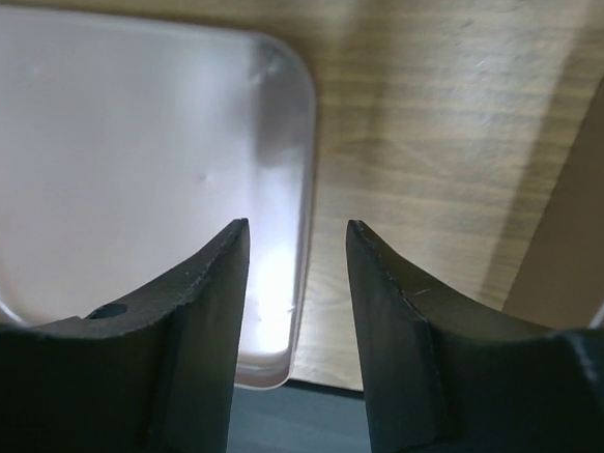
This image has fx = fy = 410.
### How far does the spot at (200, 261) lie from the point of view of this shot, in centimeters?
Roughly 10.6 cm.

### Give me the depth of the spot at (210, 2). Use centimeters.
That's 15.1 cm.

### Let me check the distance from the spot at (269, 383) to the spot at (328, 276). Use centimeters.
Just about 7.4 cm.

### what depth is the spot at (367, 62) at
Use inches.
Maybe 6.0 in.

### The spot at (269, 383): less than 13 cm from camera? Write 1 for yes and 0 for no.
0

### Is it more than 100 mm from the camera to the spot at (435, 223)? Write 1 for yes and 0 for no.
1

